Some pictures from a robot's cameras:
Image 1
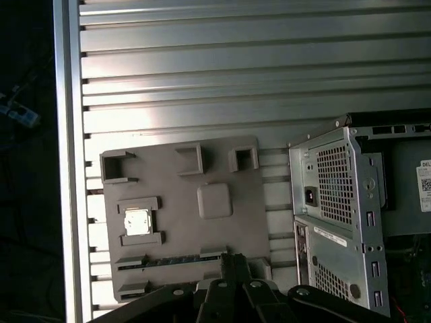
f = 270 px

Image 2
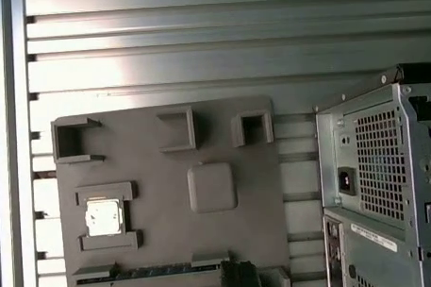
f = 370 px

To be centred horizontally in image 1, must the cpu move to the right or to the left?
Right
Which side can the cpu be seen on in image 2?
Left
